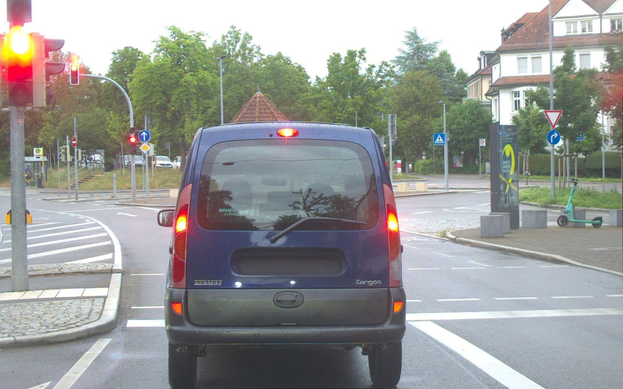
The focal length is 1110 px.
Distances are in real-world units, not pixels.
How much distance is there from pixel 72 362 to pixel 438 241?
15458 mm

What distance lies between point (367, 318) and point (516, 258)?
12.2 meters

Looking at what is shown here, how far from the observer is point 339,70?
257 ft

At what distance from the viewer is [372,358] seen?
770 centimetres

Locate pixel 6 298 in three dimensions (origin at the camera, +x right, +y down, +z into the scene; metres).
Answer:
(-3.68, 1.30, 13.50)

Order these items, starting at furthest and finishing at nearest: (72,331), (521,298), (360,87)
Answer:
(360,87)
(521,298)
(72,331)

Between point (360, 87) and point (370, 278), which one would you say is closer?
point (370, 278)

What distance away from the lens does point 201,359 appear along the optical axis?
24.3 feet

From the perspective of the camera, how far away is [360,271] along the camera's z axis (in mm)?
7136

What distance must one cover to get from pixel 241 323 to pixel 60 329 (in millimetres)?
3436

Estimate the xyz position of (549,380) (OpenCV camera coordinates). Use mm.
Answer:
(1756, 1382, 8132)

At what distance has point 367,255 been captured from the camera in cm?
718

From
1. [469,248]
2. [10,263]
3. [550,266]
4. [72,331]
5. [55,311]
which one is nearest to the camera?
[72,331]

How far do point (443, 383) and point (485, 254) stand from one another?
12.7 metres

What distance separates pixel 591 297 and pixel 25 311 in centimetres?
663

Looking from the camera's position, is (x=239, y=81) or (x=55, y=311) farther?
(x=239, y=81)

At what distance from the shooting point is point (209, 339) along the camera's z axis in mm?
7090

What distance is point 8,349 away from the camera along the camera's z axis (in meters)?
9.43

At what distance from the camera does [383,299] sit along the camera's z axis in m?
7.20

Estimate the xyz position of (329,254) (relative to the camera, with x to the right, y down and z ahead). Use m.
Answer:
(0.13, 0.41, 7.12)

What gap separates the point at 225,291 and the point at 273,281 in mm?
314

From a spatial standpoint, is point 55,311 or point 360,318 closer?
point 360,318

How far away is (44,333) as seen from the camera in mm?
9876
